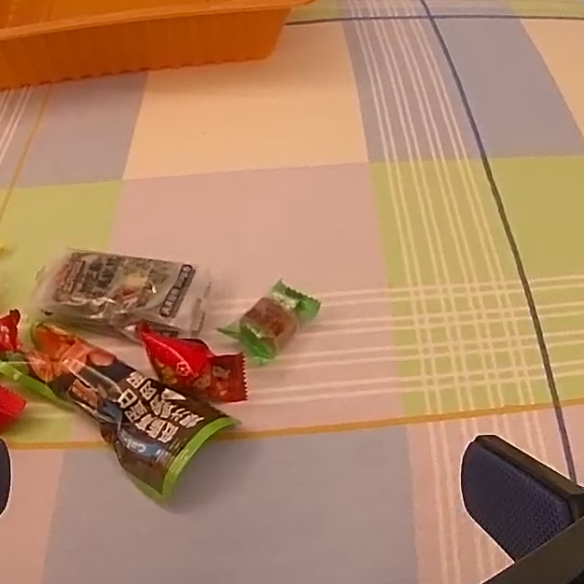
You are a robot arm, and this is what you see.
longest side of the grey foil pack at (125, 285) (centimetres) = 8
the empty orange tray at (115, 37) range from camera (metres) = 0.44
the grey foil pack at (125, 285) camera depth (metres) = 0.32
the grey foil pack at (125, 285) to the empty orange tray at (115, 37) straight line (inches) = 8
